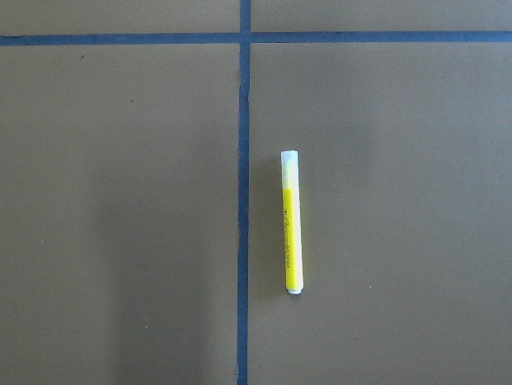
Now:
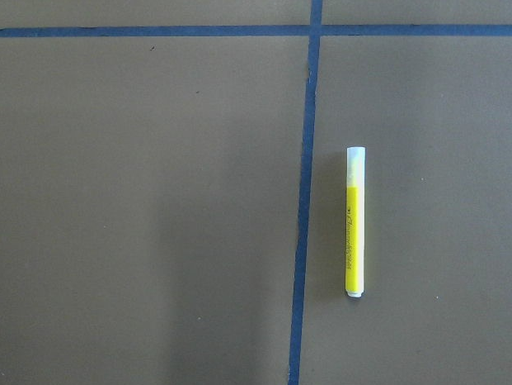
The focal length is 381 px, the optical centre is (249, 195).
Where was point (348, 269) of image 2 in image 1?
[287, 268]
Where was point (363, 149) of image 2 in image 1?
[295, 152]
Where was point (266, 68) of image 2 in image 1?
[199, 75]
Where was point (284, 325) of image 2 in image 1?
[230, 325]
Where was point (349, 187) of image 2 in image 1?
[285, 189]
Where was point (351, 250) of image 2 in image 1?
[289, 250]
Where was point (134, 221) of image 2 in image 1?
[73, 234]
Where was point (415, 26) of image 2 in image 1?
[339, 33]
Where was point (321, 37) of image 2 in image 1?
[252, 44]
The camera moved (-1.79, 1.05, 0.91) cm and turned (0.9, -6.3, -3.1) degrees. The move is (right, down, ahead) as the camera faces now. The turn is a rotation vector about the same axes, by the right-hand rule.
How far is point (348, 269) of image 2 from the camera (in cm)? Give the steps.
Match in image 1: (287, 268)
Lens distortion: small
Without the rotation = (287, 268) rotated by (-0.9, 6.3, 3.1) degrees = (326, 279)
Shift in x = 326 - 348 = -22 px
Pixels from centre = 326 - 249 = 77 px
Depth = (focal length * move right - pixels from centre * move ahead) / shift = (381 * (-1.79) - 77 * 0.91) / (-22) = (-681.99 - 70.07) / (-22) = -752.06 / (-22) = 34.2 cm
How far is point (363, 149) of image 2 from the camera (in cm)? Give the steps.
Match in image 1: (295, 152)
Lens distortion: small
Without the rotation = (295, 152) rotated by (-0.9, 6.3, 3.1) degrees = (340, 161)
Shift in x = 340 - 363 = -23 px
Pixels from centre = 340 - 249 = 91 px
Depth = (focal length * move right - pixels from centre * move ahead) / shift = (381 * (-1.79) - 91 * 0.91) / (-23) = (-681.99 - 82.81) / (-23) = -764.8 / (-23) = 33.3 cm
